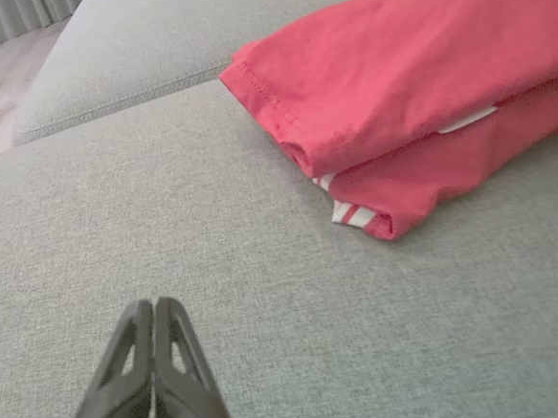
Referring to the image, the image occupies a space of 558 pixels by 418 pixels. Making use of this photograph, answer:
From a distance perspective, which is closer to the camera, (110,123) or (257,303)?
(257,303)

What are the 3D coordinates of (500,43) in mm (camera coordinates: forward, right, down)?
(244, 92, -70)

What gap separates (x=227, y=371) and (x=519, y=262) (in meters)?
0.119

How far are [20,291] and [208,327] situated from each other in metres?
0.110

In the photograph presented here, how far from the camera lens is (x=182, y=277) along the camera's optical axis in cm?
21.7

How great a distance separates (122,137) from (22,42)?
338.9cm

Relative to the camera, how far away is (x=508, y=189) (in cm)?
24.0

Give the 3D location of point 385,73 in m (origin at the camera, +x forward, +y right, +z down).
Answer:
(0.250, 0.047, -0.062)

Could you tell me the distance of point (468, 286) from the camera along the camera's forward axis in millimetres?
200

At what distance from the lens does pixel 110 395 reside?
0.225 feet

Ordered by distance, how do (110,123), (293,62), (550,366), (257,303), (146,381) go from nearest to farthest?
(146,381), (550,366), (257,303), (293,62), (110,123)

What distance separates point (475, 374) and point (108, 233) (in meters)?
0.181

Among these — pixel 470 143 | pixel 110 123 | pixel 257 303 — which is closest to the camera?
pixel 257 303

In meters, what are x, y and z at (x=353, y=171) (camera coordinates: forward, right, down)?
(0.232, 0.032, -0.016)

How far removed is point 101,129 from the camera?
39.5 centimetres

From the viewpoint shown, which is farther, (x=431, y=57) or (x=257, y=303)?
(x=431, y=57)

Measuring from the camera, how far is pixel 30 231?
265mm

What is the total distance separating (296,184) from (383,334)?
0.102 meters

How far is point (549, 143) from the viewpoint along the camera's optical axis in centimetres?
26.3

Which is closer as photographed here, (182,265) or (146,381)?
(146,381)

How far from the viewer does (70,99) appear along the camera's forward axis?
60.4cm

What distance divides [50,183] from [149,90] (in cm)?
31.2

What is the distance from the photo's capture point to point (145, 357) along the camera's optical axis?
0.256 feet
